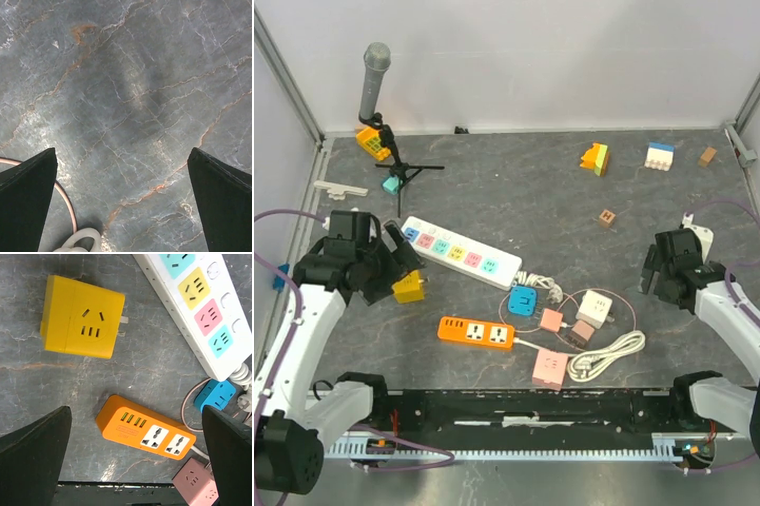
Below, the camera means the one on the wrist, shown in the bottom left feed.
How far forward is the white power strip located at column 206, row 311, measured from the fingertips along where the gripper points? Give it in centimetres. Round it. roughly 15cm
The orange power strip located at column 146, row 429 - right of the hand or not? yes
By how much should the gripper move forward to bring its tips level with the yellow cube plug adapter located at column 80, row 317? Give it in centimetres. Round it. roughly 8cm
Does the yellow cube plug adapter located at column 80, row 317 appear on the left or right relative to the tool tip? left
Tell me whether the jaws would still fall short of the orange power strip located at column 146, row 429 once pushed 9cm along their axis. no
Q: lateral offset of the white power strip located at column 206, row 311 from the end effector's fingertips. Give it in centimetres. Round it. right 8cm
